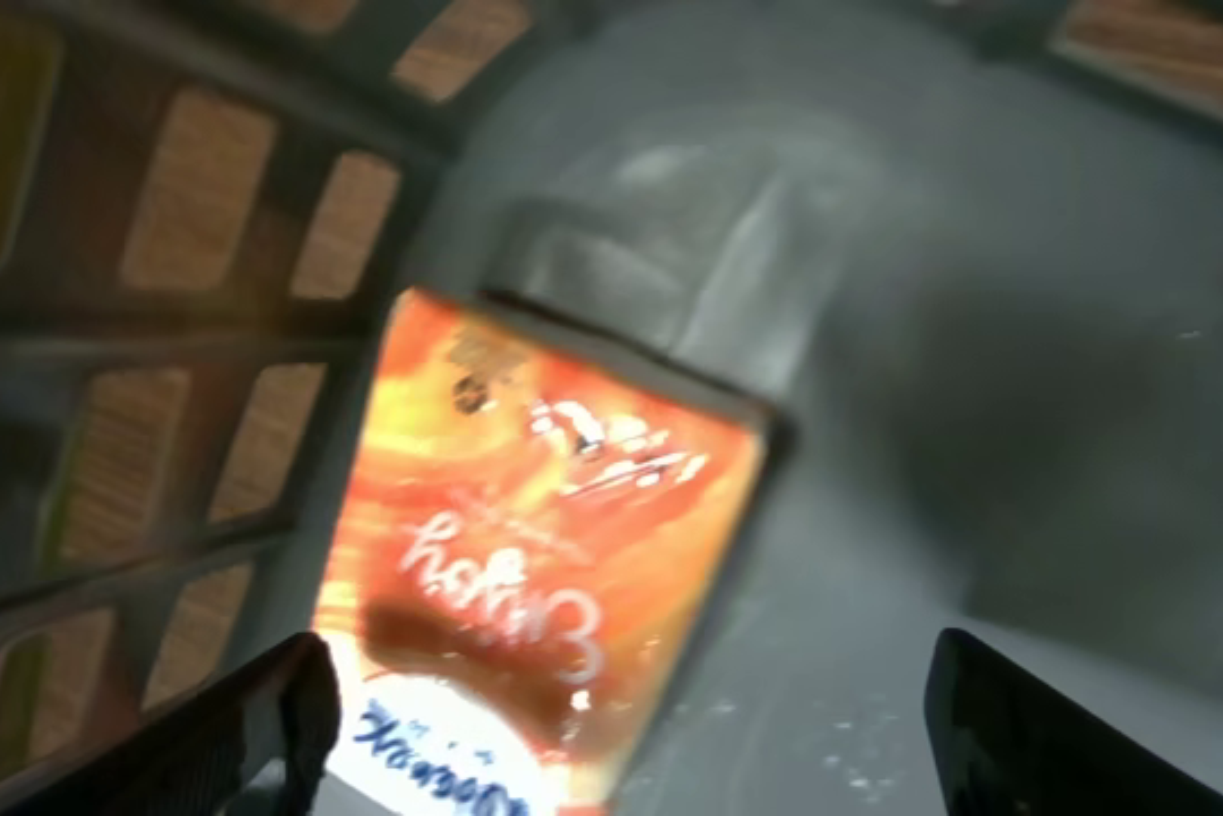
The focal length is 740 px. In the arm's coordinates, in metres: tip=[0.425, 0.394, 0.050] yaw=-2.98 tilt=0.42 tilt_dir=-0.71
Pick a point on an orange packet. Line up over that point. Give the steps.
Orange packet: at (549, 490)
Going straight down, the gripper lands at: (627, 668)
Offset right in the image ≈ -0.012 m
Offset up in the image ≈ 0.022 m
Image right, in the arm's axes = (cos(yaw), sin(yaw)) = (cos(-2.98), sin(-2.98)) = (-0.987, -0.161)
Image up, in the arm's axes = (-sin(yaw), cos(yaw)) = (0.161, -0.987)
Move = offset right × image right + offset up × image up = -0.012 × (-0.987, -0.161) + 0.022 × (0.161, -0.987) = (0.015, -0.020) m
Goal = tip + move = (0.425, 0.394) + (0.015, -0.020) = (0.440, 0.374) m
Distance to move = √(0.015² + (-0.020)²) = 0.025 m
Lined up before moving (within 0.02 m)? 0.025 ≥ 0.02, so no
